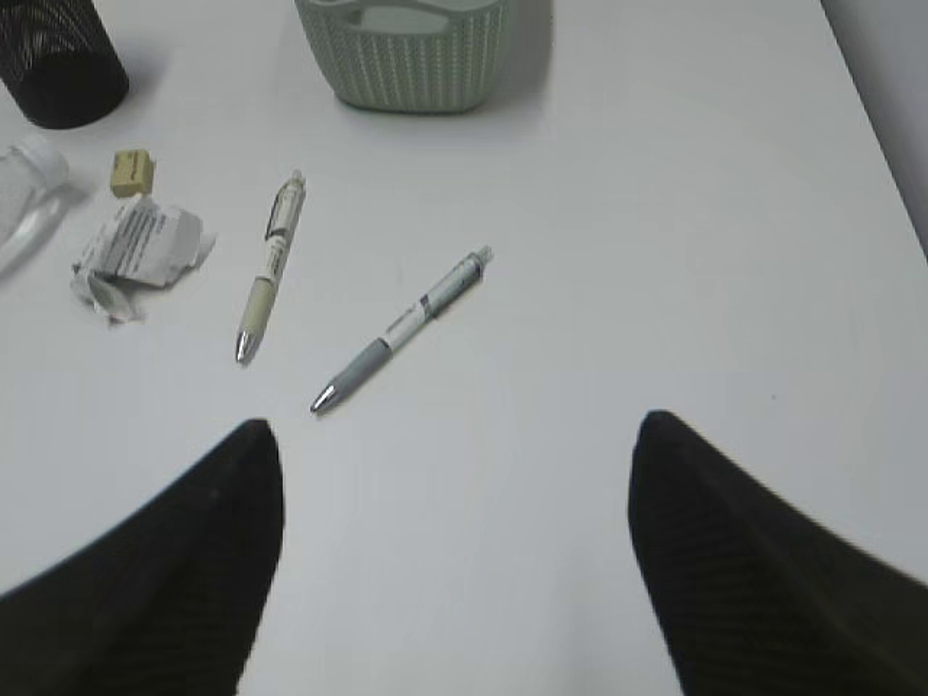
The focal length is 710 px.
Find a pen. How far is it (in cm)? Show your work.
Position in the image: (466, 274)
Opposite edges: (312, 410), (490, 252)
Size in the image = √((490 - 312)² + (410 - 252)²) = 238 px
Physical size ≈ 14.4 cm
Depth = focal length · physical size / size in the image = 710 · 14.4 / 238 = 43.0 cm
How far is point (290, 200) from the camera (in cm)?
45.6
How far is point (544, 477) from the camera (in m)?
0.357
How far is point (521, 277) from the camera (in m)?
0.427
